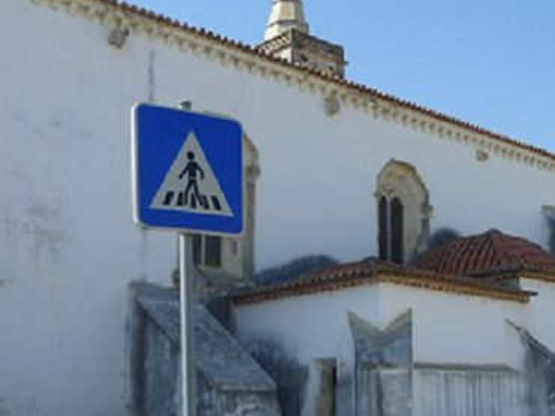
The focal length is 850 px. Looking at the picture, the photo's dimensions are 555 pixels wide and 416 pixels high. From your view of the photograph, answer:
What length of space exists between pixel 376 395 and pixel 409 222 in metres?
7.42

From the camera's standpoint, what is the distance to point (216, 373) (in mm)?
10821

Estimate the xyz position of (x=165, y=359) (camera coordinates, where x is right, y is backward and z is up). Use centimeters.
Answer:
(-153, -1176, -209)

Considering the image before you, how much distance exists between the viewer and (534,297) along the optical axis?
1377 cm

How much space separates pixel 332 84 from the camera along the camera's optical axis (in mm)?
16073

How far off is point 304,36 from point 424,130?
7753 mm

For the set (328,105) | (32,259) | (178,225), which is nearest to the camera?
(178,225)

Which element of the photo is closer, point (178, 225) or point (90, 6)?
point (178, 225)

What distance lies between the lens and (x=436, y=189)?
18.1 m

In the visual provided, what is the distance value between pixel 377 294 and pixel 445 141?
26.4 ft

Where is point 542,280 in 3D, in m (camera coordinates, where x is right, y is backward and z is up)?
(4.44, -13.91, -1.21)

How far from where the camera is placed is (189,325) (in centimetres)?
350

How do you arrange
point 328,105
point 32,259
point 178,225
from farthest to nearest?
point 328,105
point 32,259
point 178,225

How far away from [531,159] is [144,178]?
18.8m

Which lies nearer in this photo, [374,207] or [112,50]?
[112,50]

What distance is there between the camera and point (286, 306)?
41.5 feet

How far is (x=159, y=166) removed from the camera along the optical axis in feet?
11.9

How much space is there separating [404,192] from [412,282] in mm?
6348

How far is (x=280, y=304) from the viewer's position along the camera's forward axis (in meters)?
12.8

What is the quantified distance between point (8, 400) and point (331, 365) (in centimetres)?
427

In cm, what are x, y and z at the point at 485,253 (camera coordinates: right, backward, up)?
(373, -1496, -82)

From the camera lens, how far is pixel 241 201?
3.93m

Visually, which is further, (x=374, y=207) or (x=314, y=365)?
(x=374, y=207)
